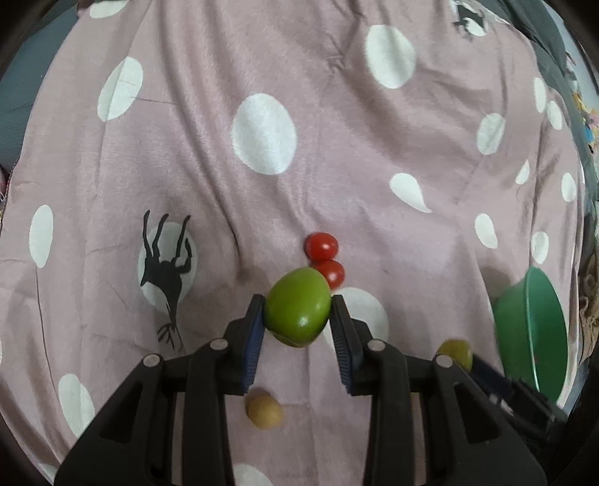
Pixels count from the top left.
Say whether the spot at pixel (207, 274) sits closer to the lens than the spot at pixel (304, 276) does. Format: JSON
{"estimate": false}

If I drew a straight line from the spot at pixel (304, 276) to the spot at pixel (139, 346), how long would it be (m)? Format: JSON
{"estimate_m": 0.155}

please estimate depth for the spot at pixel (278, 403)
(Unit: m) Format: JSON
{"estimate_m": 0.138}

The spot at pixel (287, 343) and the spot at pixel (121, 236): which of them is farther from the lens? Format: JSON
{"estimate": "spot at pixel (121, 236)"}

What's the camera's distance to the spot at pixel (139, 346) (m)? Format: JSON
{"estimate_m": 0.143}

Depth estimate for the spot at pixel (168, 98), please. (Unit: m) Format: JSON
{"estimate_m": 0.148}

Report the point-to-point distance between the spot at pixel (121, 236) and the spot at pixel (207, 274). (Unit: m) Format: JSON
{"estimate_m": 0.098}

